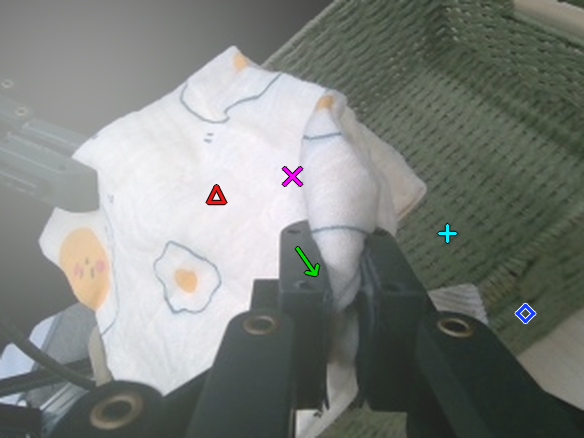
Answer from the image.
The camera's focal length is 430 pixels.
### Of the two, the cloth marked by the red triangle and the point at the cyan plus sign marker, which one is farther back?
point at the cyan plus sign marker

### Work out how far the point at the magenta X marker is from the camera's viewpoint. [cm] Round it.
14

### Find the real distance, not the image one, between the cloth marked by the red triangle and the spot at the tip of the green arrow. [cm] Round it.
8

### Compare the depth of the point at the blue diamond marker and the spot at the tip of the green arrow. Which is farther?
point at the blue diamond marker

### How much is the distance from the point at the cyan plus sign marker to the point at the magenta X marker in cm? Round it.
23

